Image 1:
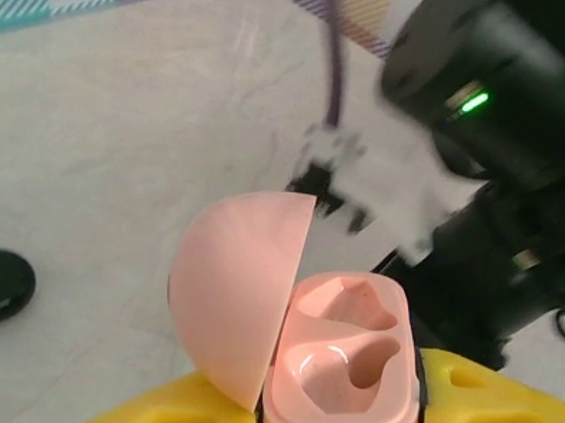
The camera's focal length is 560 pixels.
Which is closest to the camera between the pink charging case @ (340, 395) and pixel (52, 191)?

pink charging case @ (340, 395)

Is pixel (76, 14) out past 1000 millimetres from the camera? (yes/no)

no

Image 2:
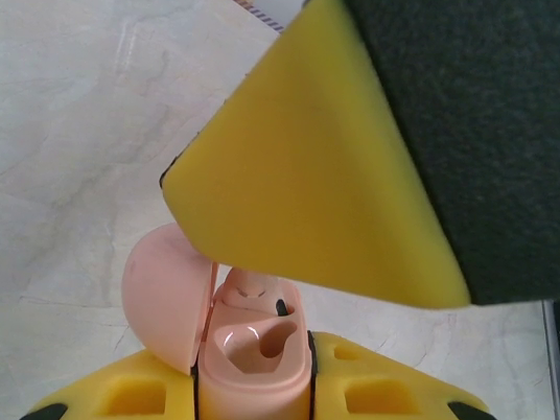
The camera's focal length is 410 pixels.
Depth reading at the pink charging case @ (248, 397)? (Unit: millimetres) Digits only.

62

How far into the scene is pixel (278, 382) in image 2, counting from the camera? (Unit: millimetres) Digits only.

64

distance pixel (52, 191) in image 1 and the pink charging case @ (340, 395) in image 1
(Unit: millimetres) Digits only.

399

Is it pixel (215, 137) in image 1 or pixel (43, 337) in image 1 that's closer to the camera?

pixel (43, 337) in image 1

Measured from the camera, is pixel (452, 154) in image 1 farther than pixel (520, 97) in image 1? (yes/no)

yes

